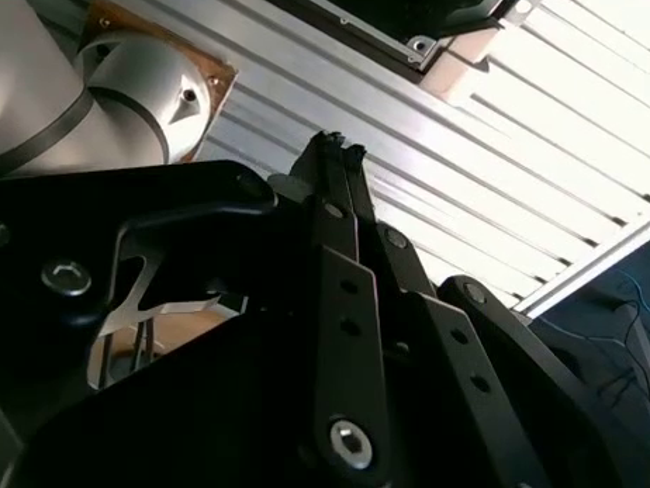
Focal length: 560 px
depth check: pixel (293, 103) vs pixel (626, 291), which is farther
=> pixel (626, 291)
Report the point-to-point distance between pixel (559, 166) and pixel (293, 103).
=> 29.1 centimeters
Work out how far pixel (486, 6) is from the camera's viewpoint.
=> 34.0 centimeters
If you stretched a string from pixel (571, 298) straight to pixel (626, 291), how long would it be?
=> 17.1 centimeters
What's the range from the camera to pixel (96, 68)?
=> 51.8 centimeters
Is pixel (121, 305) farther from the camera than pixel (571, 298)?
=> no
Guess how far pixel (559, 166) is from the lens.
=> 60.7 centimeters
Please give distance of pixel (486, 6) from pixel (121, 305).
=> 32.1 centimeters
